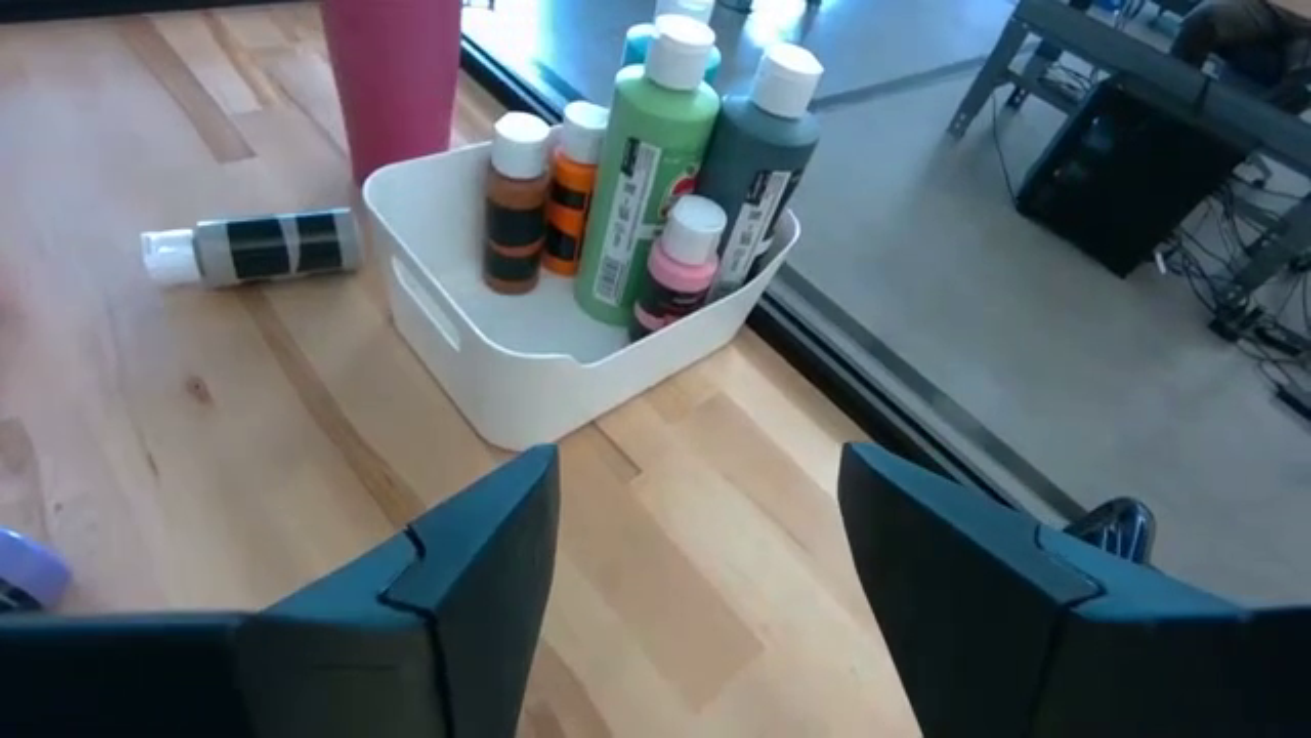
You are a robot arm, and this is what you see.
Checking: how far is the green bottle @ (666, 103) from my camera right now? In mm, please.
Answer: That's 292 millimeters.
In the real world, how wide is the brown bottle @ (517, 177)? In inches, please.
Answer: About 1.2 inches across.
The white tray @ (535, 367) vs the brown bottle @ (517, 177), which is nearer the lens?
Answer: The white tray is closer to the camera.
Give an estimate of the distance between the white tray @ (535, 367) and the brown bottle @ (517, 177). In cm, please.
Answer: My estimate is 12.0 centimeters.
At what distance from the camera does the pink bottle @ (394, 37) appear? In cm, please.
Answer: Its depth is about 34.5 centimeters.
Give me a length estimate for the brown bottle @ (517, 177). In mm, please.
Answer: Estimated 98 millimeters.
